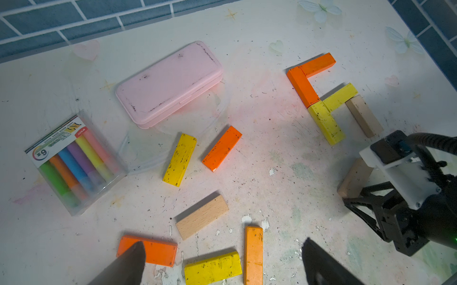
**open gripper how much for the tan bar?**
Best guess: 0.036 meters.

